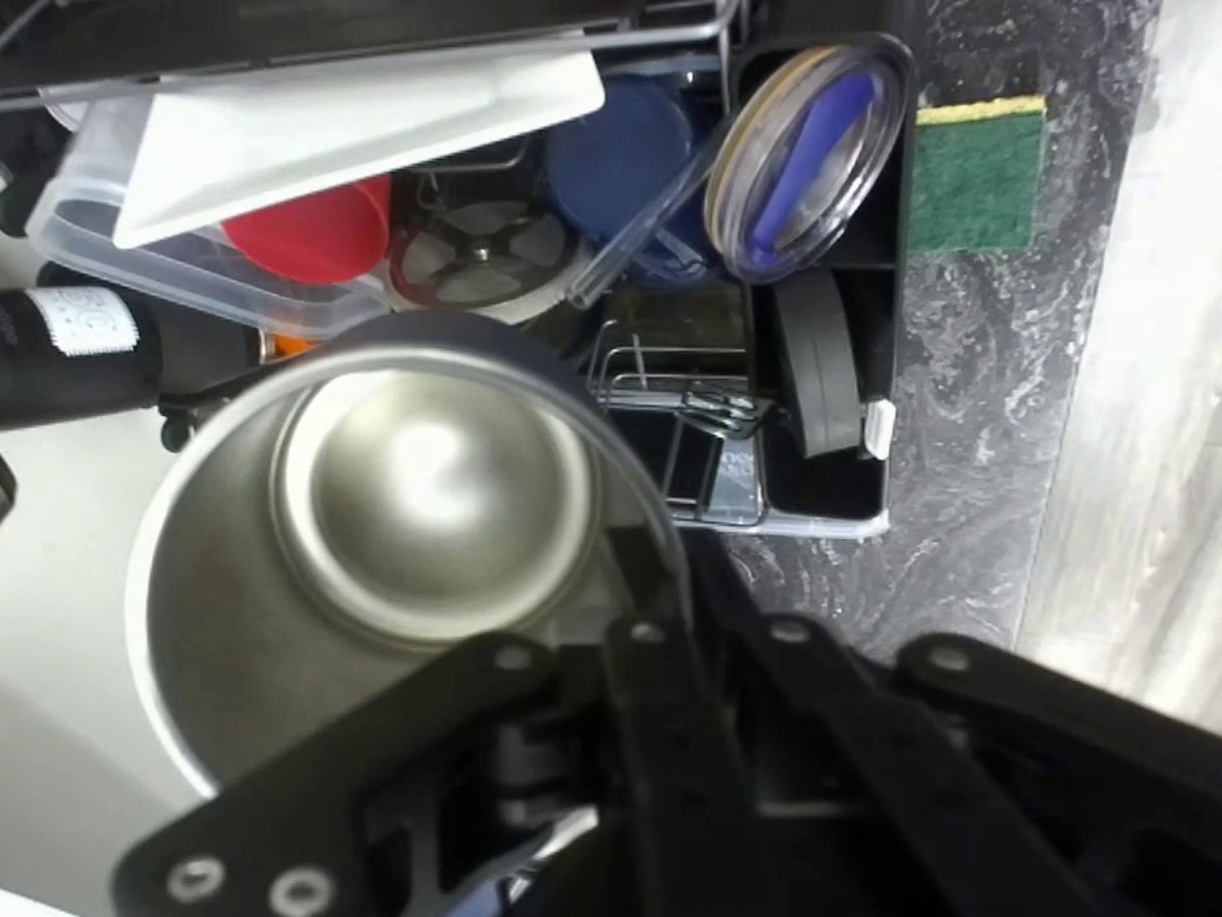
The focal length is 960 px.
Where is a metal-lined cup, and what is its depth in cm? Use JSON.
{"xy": [405, 507], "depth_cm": 21.6}
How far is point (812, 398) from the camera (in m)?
0.375
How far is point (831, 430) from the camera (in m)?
0.384
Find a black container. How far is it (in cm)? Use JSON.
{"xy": [26, 356], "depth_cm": 51.9}
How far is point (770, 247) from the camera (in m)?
0.366
